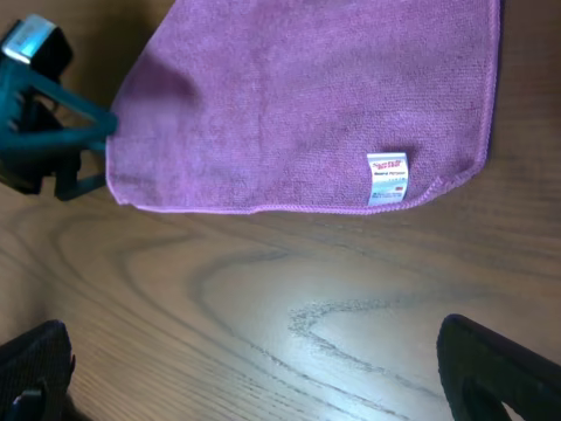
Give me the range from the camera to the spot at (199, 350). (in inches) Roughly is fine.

The camera is 12 inches from the spot at (199, 350).

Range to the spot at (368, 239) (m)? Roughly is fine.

It's about 0.24 meters away.

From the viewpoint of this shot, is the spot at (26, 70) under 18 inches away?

yep

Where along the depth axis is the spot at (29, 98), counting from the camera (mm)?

The depth is 242 millimeters.

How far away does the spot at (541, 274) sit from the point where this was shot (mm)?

Maybe 198 millimeters.

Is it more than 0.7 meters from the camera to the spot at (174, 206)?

nope

